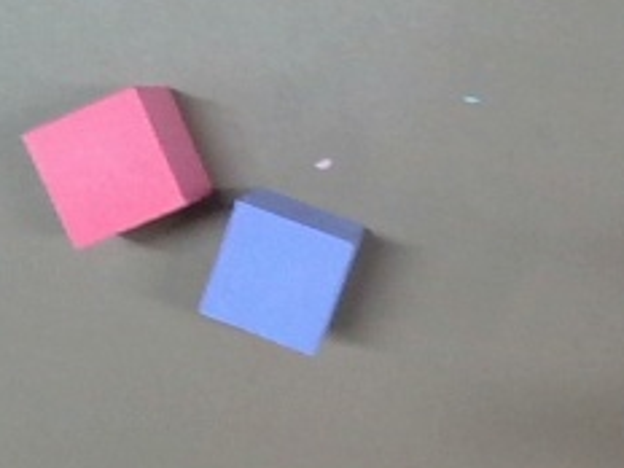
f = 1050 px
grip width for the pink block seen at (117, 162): 7.2 centimeters
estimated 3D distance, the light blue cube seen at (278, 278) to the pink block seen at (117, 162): 9.3 centimeters
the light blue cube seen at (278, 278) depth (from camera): 50.0 centimeters
